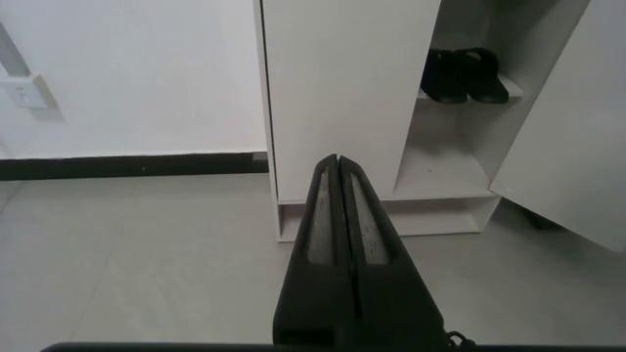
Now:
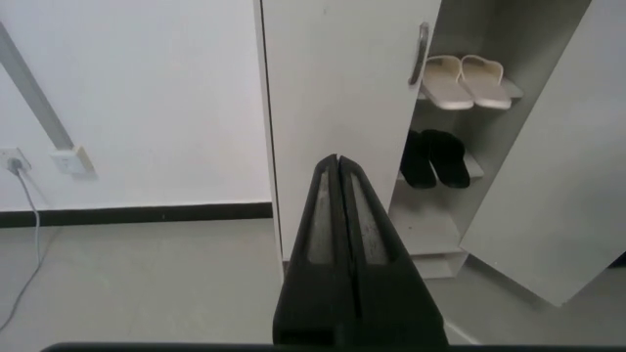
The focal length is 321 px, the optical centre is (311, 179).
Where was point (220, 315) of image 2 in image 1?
[204, 273]
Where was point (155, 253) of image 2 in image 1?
[131, 208]
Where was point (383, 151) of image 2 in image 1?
[405, 34]
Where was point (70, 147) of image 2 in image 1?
[26, 73]
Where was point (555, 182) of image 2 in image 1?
out of view
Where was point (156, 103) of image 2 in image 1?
[126, 14]
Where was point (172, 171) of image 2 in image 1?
[150, 110]
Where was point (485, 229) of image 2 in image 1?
[524, 161]
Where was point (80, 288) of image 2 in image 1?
[40, 245]
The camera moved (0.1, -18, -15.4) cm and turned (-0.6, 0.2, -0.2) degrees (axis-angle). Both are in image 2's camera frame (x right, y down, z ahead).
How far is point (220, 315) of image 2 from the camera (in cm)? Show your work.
Match in image 1: (204, 273)
Lens distortion: small
Without the rotation = (204, 273) rotated by (0.6, -0.2, 0.2) degrees = (203, 269)
Shift in y = 269 − 315 = -46 px
Pixels from centre = 269 − 179 = 90 px
Depth = (focal length × move down − pixels from centre × move ahead) ÷ shift = (321 × (-18) − 90 × (-15.4)) ÷ (-46) = (-5778 − (-1386)) ÷ (-46) = -4392 ÷ (-46) = 95.5 cm
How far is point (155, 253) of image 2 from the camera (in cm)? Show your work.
Match in image 1: (131, 208)
Lens distortion: small
Without the rotation = (131, 208) rotated by (0.6, -0.2, 0.2) degrees = (130, 204)
Shift in y = 204 − 253 = -49 px
Pixels from centre = 204 − 179 = 25 px
Depth = (focal length × move down − pixels from centre × move ahead) ÷ shift = (321 × (-18) − 25 × (-15.4)) ÷ (-49) = (-5778 − (-385)) ÷ (-49) = -5393 ÷ (-49) = 110.1 cm
